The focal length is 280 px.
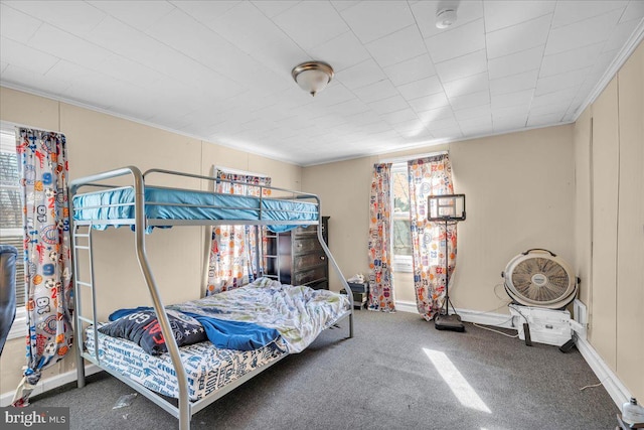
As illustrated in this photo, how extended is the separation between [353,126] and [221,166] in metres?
1.79

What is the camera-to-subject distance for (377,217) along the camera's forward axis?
4242 mm

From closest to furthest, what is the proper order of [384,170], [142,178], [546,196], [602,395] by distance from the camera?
[142,178] → [602,395] → [546,196] → [384,170]

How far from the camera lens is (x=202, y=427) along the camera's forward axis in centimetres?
181

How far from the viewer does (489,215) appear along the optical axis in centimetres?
354

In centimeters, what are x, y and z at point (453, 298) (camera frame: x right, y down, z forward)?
(172, 110, 374)

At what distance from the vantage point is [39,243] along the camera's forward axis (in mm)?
2199

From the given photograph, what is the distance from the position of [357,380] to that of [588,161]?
2.91 metres

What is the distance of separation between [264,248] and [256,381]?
2.09 metres

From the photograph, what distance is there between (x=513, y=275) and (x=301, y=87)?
283cm

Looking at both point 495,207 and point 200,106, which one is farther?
point 495,207

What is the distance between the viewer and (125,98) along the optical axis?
2.39 metres

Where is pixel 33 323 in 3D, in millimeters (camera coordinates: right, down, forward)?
(-2175, 820, 2146)

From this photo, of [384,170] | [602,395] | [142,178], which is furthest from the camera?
[384,170]

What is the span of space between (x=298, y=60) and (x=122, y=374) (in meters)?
2.46

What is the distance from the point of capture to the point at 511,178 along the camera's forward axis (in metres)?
3.44

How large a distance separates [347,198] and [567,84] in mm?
2922

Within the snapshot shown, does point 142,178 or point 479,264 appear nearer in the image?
point 142,178

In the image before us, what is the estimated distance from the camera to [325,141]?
3.71m

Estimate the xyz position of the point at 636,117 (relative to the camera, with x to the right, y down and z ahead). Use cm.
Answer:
(199, -62, 180)

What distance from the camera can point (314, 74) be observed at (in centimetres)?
193

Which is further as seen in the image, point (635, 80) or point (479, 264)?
point (479, 264)

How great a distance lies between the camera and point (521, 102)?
103 inches
